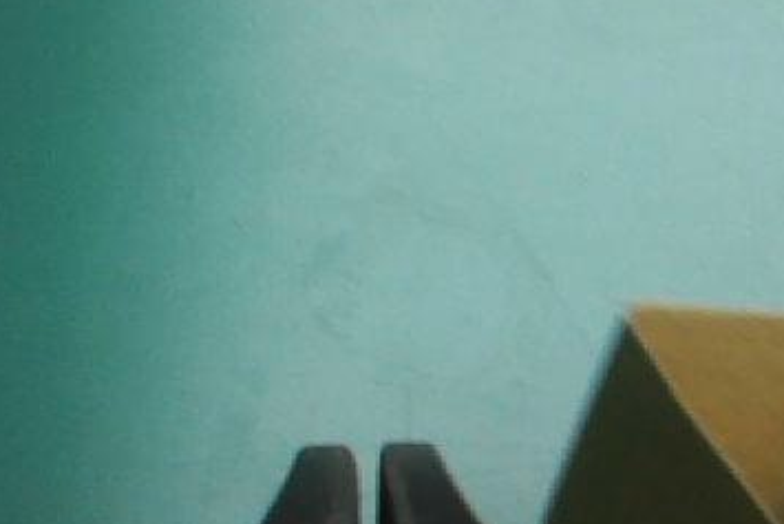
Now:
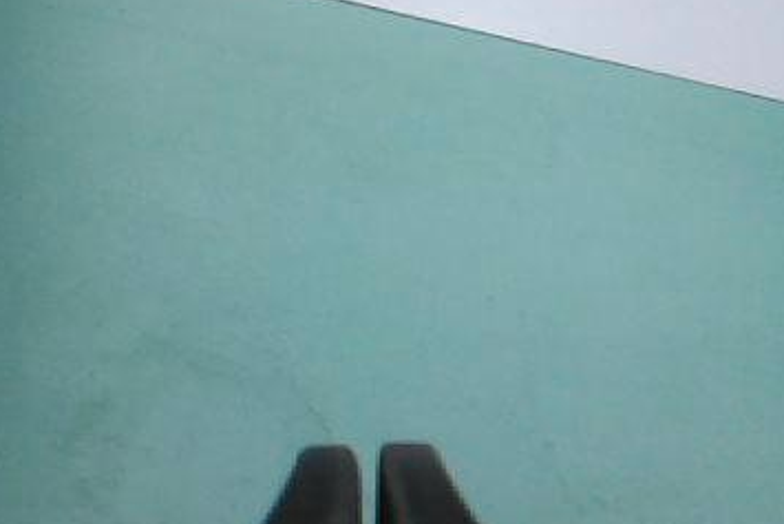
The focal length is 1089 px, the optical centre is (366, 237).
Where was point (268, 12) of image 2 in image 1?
out of view
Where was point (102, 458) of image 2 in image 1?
[339, 293]
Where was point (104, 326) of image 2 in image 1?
[341, 173]
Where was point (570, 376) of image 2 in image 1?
out of view
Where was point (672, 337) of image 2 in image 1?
out of view
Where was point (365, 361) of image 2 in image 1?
[590, 218]
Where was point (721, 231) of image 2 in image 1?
out of view
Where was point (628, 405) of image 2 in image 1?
out of view
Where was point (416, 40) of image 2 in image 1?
out of view
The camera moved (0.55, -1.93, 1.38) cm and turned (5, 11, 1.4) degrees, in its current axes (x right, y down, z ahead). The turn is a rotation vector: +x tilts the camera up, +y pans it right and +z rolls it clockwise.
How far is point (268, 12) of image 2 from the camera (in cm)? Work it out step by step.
Same point in image 1: out of view, so can't triangulate
Depth ≈ 54.4 cm
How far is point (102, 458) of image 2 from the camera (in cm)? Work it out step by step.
Same point in image 1: (339, 293)
Lens distortion: small
Without the rotation = (339, 293) rotated by (-5, -11, -1.4) degrees = (128, 395)
Shift in y = 395 − 458 = -63 px
Pixels from centre = 395 − 237 = 158 px
Depth = (focal length × move down − pixels from centre × move ahead) ÷ shift = (1089 × (-1.93) − 158 × 1.38) ÷ (-63) = (-2101.77 − 218.04) ÷ (-63) = -2319.81 ÷ (-63) = 36.8 cm
